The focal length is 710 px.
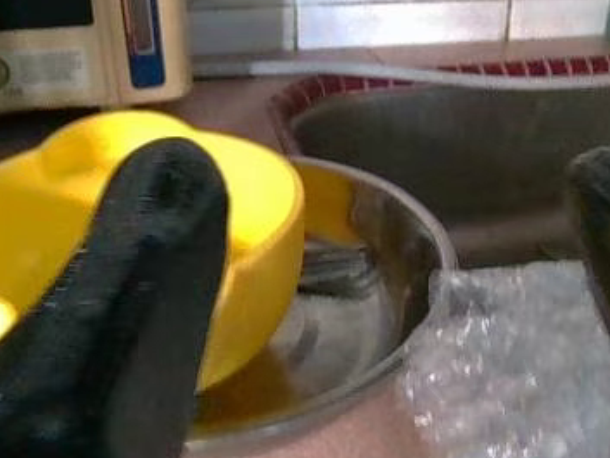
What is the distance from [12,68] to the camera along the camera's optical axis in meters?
0.36

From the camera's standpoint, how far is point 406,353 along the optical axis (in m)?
0.18

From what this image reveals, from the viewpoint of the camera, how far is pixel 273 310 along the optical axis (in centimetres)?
20.6

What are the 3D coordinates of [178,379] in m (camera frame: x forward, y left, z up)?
(0.080, 0.014, -0.017)

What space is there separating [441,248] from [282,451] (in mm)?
86

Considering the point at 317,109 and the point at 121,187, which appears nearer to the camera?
the point at 121,187

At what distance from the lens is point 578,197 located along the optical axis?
0.308ft

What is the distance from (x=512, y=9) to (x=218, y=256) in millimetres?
561

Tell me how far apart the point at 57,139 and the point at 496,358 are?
6.73 inches

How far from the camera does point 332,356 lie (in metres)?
0.23

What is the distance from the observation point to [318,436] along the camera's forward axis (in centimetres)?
20.3

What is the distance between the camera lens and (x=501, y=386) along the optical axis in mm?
166

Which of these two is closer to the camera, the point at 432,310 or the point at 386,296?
the point at 432,310

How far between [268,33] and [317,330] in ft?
1.15

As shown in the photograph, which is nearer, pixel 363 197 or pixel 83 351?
pixel 83 351

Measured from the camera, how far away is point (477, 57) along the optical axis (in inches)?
21.29

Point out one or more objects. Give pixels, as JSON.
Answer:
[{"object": "yellow bowl", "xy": [68, 244]}]

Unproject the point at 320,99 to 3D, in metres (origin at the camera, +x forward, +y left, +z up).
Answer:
(0.476, -0.011, 0.089)
